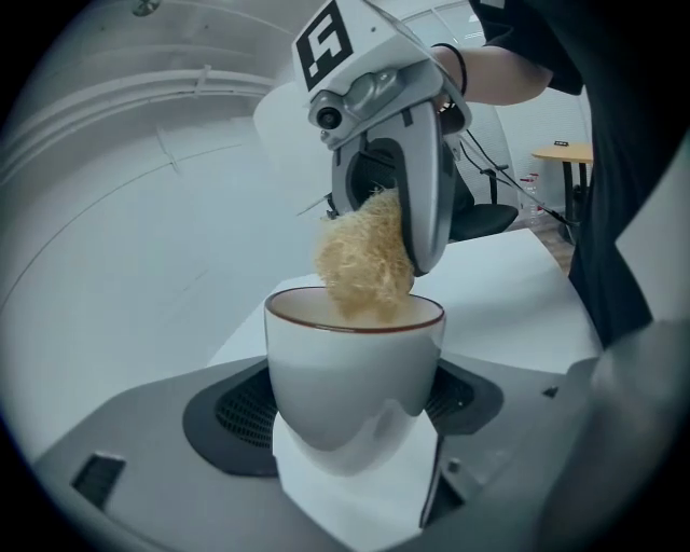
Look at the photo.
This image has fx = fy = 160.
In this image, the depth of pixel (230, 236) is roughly 1279 millimeters.
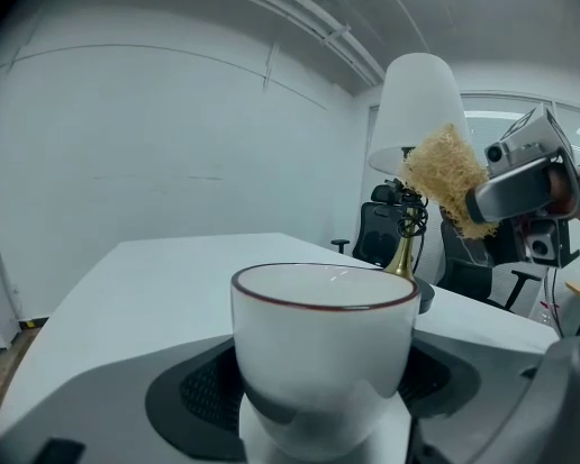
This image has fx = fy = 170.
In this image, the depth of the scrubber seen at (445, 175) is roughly 82 millimeters.
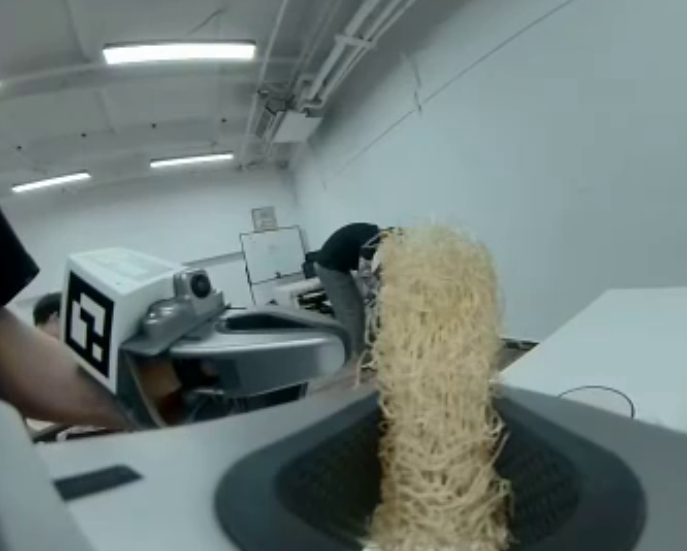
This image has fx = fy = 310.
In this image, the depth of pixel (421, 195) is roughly 2627 millimeters.
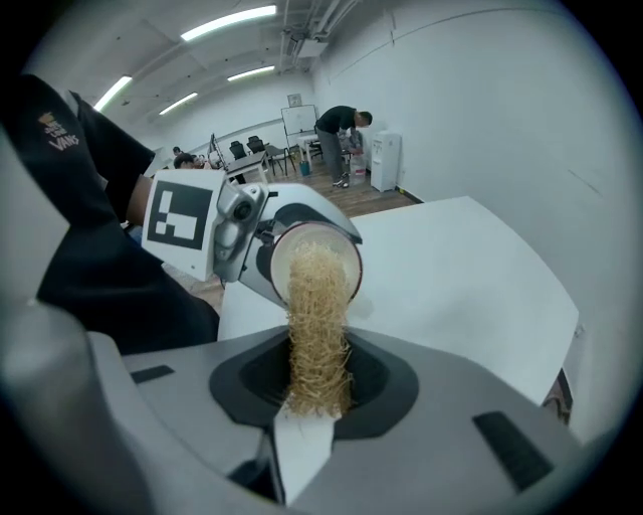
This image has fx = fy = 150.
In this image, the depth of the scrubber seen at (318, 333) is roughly 80 millimeters.
